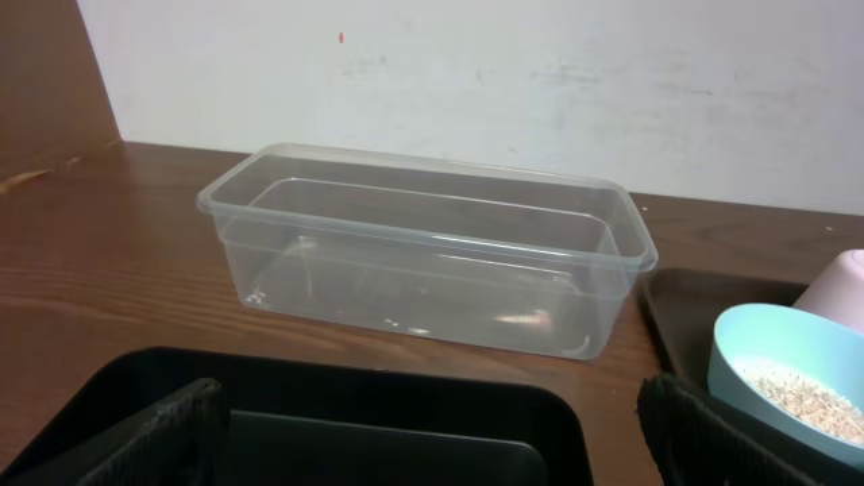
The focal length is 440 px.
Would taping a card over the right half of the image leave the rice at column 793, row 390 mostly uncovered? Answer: No
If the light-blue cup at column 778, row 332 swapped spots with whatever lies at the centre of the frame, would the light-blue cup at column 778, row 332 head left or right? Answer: Left
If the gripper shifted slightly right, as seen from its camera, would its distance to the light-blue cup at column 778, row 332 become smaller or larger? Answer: Smaller
